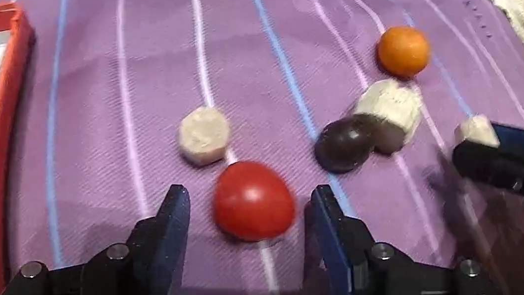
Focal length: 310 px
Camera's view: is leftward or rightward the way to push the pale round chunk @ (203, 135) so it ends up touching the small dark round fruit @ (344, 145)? rightward
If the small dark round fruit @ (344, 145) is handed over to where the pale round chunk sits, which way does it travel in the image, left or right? left
